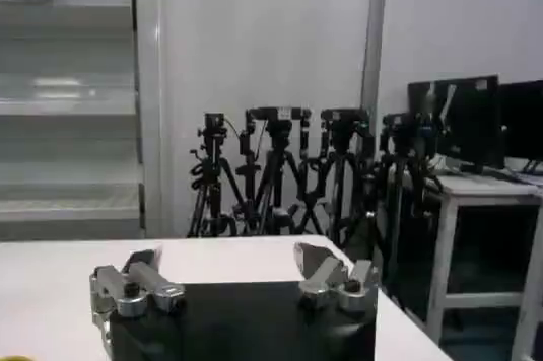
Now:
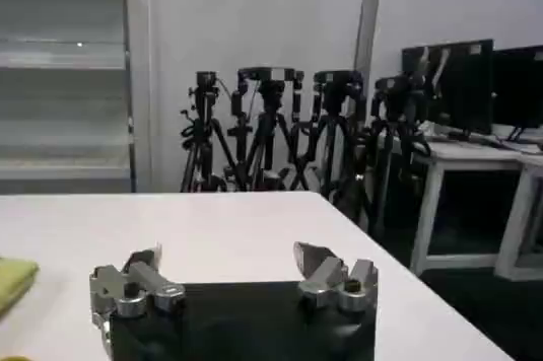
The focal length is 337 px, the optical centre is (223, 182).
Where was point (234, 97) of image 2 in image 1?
[243, 137]
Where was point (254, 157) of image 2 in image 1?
[262, 195]
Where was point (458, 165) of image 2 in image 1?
[472, 200]
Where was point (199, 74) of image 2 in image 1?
[207, 116]
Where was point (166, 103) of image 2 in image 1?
[177, 142]
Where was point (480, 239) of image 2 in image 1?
[502, 278]
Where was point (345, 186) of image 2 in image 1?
[356, 222]
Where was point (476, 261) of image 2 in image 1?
[500, 300]
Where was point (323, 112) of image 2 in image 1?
[331, 149]
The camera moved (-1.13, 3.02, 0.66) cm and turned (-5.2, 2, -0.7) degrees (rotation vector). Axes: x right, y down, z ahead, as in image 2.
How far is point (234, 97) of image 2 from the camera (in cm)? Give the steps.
In image 1: (243, 137)
Lens distortion: small
Corrected for the turn = (243, 137) rotated by (5.2, -2, 0.7) degrees = (232, 106)
Parallax in y = 106 - 97 = 9 px, too small to triangulate
Depth ≈ 128.0 cm
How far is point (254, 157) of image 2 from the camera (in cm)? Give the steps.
In image 1: (262, 195)
Lens distortion: small
Corrected for the turn = (262, 195) rotated by (5.2, -2, 0.7) degrees = (250, 165)
Parallax in y = 165 - 157 = 8 px, too small to triangulate
Depth ≈ 139.1 cm
